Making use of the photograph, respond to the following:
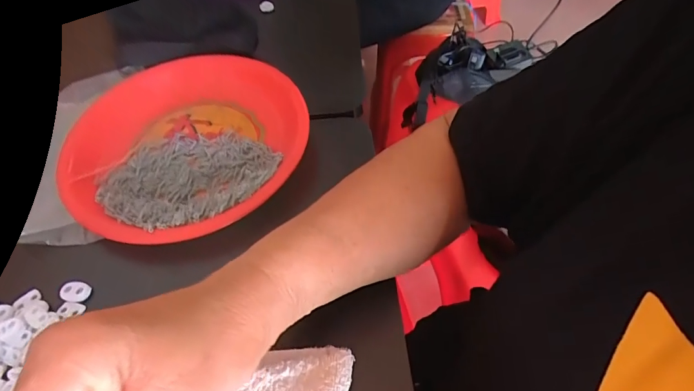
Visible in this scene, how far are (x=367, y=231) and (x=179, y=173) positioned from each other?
8.24 inches

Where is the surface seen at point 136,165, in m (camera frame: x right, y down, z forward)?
(-0.196, -0.028, 0.372)

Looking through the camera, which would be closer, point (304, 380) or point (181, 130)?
point (304, 380)

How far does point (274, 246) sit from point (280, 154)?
0.565 feet

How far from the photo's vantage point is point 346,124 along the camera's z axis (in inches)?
17.33

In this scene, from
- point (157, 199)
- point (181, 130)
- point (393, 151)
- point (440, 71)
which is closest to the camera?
point (393, 151)

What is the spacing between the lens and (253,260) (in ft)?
0.69

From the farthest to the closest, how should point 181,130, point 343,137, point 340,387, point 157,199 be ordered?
point 343,137, point 181,130, point 157,199, point 340,387

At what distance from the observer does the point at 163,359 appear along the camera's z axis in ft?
0.48

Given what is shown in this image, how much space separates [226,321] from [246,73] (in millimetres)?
314

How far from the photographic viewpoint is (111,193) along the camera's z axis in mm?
353

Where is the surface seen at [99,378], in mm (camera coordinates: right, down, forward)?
(-85, 62, 137)

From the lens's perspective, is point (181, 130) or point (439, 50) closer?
point (181, 130)

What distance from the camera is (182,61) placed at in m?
0.42

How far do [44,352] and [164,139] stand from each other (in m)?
0.30

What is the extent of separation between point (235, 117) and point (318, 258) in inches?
9.75

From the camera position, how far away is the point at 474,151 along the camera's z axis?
11.83 inches

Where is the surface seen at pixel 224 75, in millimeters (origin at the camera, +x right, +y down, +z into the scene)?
(-129, -126, 422)

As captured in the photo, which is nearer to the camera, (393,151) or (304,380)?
(304,380)

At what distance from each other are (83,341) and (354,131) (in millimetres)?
355

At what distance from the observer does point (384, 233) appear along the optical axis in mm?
262

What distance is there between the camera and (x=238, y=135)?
0.40 metres

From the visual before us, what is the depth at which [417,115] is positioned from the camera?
35.21 inches
